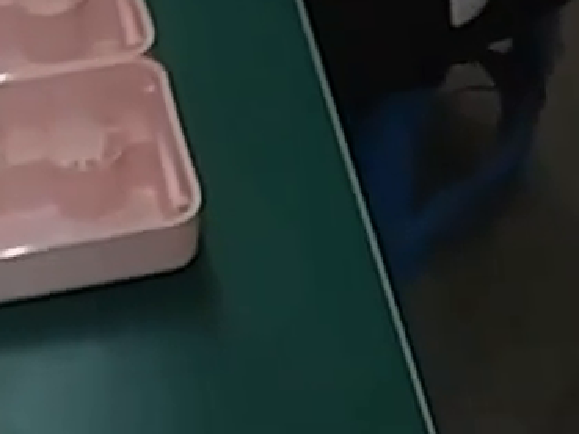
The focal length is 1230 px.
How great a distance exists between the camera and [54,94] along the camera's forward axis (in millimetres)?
582

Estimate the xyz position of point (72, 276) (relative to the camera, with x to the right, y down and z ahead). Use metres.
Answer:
(-0.095, 0.026, 0.539)

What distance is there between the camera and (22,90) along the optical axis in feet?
1.905

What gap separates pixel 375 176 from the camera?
1.307 metres

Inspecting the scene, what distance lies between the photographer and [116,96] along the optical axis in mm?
589

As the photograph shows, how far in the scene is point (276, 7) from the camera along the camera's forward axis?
83.0cm

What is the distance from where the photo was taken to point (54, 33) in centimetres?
60.3

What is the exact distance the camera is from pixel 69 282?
0.542 metres

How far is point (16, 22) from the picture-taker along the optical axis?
23.45 inches

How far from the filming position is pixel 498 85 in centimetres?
132.8
